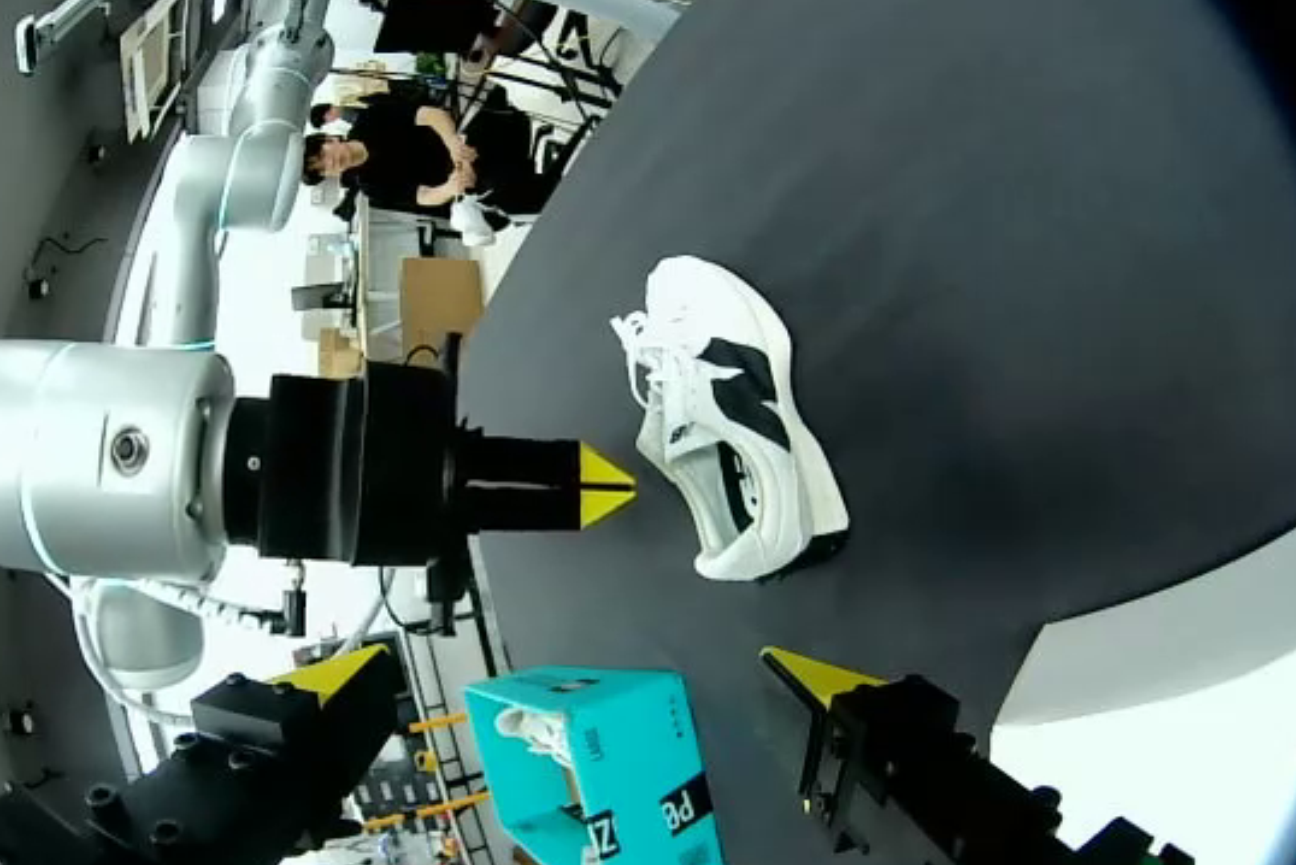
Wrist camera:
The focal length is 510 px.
1. Vertical direction only, in the image: which way is the teal box @ (637, 844) from the sneaker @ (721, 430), up or down?
down
2. Is the sneaker less broad than 30 centimetres? Answer yes or no.
yes
